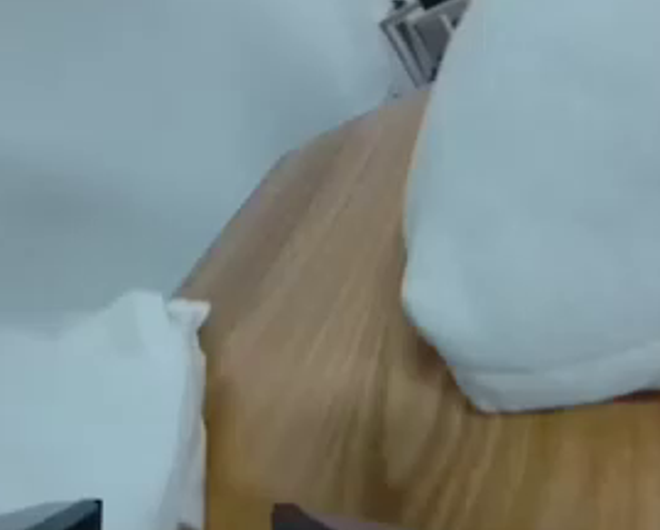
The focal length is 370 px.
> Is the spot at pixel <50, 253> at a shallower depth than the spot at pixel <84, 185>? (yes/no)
yes
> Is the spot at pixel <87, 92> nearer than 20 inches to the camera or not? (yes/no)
no
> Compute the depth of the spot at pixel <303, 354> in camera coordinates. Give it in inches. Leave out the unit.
11.5
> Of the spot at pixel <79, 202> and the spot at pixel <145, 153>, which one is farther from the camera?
spot at pixel <145, 153>
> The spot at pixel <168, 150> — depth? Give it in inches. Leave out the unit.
36.7
